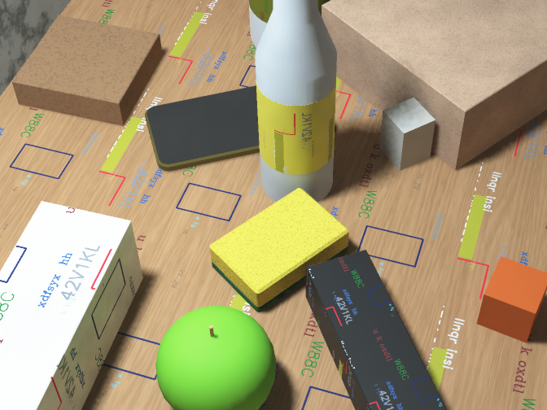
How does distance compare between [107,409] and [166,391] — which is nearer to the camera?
[166,391]

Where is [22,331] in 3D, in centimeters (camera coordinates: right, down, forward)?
(-16.5, 8.3, 64.8)

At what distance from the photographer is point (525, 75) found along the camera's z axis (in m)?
0.802

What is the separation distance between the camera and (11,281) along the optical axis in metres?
0.675

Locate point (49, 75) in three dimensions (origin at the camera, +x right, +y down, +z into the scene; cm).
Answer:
(-19.9, -11.5, 87.3)

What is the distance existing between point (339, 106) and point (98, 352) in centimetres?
32.2

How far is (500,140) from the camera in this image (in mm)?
847

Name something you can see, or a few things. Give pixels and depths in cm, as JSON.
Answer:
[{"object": "block", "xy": [407, 133], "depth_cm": 79.6}, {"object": "sponge", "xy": [278, 248], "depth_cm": 74.3}, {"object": "box", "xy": [89, 70], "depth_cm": 87.6}]

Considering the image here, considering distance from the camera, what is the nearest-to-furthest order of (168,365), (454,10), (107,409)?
(168,365) < (107,409) < (454,10)

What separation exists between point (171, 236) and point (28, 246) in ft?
0.431

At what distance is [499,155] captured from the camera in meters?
0.837

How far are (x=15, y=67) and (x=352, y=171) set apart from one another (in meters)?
0.916

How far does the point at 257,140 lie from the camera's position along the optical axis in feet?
2.768

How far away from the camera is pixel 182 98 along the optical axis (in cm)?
89.2

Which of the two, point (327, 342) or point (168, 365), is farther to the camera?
point (327, 342)

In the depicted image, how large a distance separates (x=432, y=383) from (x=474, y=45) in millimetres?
312

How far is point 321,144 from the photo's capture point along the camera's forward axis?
0.758 metres

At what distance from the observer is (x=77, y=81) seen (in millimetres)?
867
